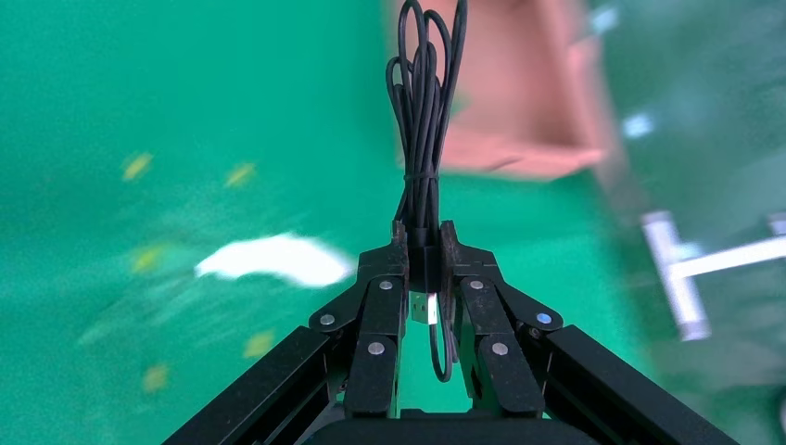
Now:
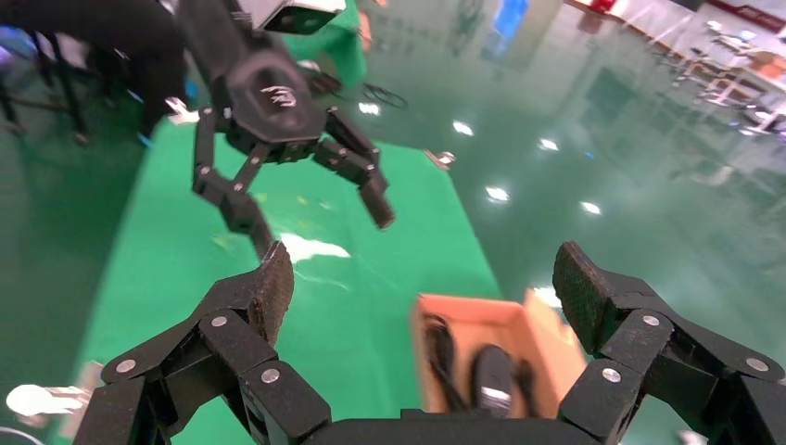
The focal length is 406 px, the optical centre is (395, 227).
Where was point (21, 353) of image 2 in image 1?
out of view
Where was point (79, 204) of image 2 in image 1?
out of view
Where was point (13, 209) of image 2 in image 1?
out of view
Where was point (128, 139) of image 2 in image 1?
out of view
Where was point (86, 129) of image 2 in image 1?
out of view
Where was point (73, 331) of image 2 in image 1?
out of view
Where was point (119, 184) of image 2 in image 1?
out of view
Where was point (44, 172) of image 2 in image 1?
out of view
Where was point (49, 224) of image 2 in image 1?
out of view
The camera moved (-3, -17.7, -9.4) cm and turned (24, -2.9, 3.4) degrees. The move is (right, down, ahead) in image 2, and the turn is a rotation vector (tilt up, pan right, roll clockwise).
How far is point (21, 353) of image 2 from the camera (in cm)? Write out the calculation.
In image 1: out of view, so can't triangulate
Depth by eye ≈ 101.2 cm
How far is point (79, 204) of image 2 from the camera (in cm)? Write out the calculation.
In image 1: out of view, so can't triangulate
Depth by eye ≈ 133.9 cm
